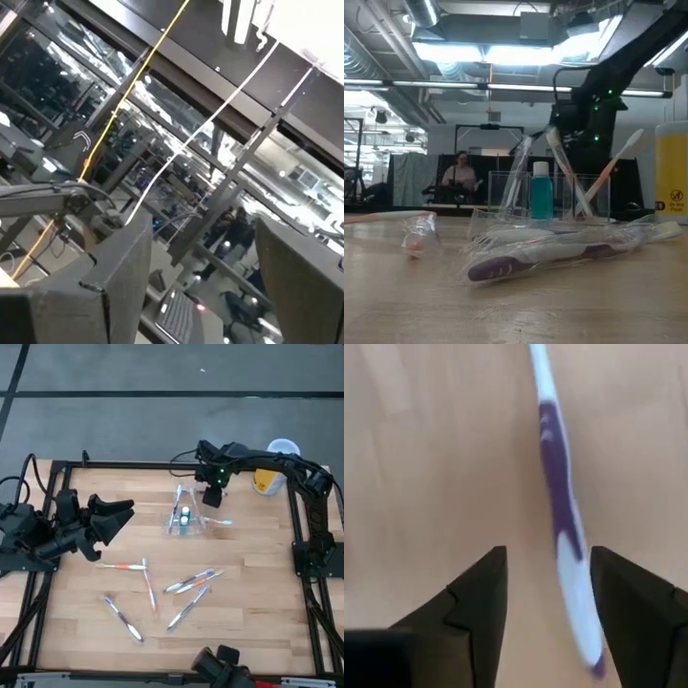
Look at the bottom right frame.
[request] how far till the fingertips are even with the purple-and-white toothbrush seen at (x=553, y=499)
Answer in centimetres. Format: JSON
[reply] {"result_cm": 3}
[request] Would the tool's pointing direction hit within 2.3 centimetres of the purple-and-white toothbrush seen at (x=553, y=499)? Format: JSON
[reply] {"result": true}
